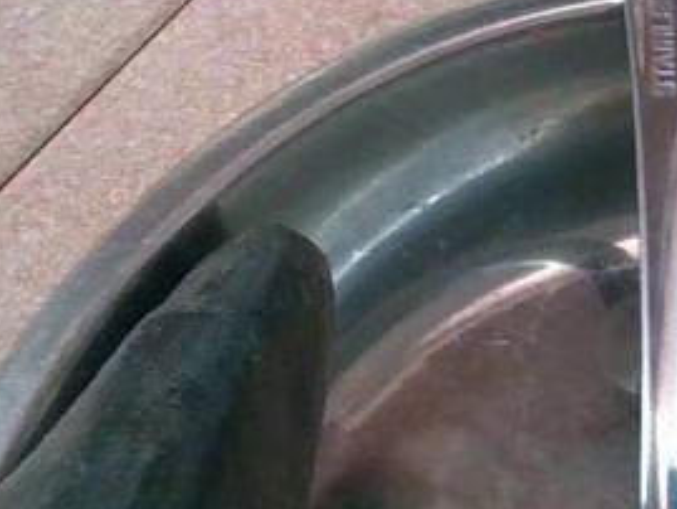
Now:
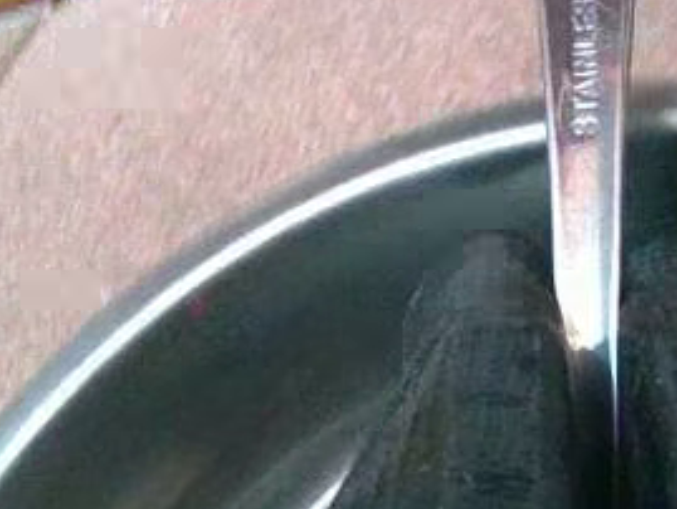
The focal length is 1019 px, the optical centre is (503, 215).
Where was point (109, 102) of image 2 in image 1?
out of view
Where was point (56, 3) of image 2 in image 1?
out of view
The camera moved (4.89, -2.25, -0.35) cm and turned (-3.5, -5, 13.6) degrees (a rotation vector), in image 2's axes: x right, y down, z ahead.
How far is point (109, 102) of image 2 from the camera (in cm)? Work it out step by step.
Match in image 1: out of view, so can't triangulate
Estimated depth ≈ 17.0 cm
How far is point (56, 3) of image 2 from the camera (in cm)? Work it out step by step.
Match in image 1: out of view, so can't triangulate
Estimated depth ≈ 18.8 cm
